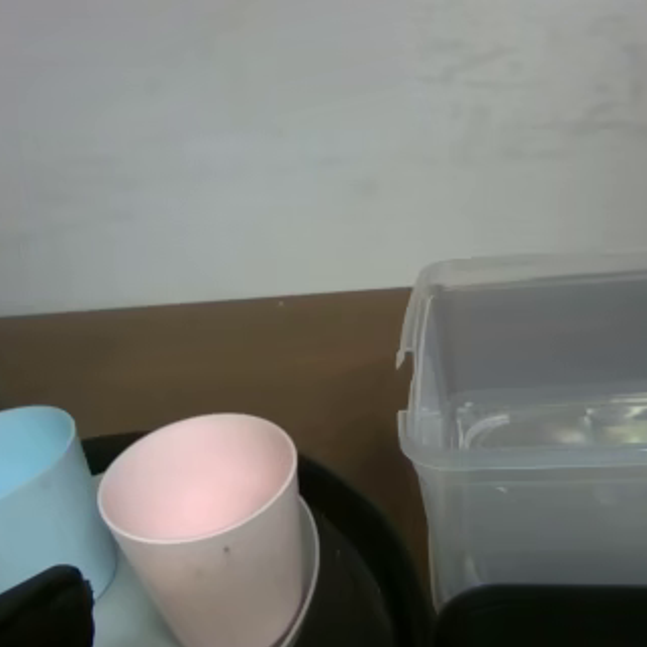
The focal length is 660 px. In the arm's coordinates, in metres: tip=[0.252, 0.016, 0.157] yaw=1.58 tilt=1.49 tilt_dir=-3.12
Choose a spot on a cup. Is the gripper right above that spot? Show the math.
Cup: pixel (197, 496)
Spot straight below the gripper: below the picture
Error right in the picture: about -0.102 m
Error up in the picture: about 0.154 m
Picture right, in the arm's axes = (cos(yaw), sin(yaw)) = (cos(1.58), sin(1.58)) = (-0.009, 1.000)
Picture up, in the arm's axes = (-sin(yaw), cos(yaw)) = (-1.000, -0.009)
Move = error right * picture right + error up * picture up = -0.102 * (-0.009, 1.000) + 0.154 * (-1.000, -0.009) = (-0.153, -0.103) m
New position = tip + move = (0.252, 0.016) + (-0.153, -0.103) = (0.099, -0.087) m
Length of the move = sqrt((-0.153)^2 + (-0.103)^2) = 0.184 m
Lined up (within 0.02 m)? 0.184 >= 0.02, so no
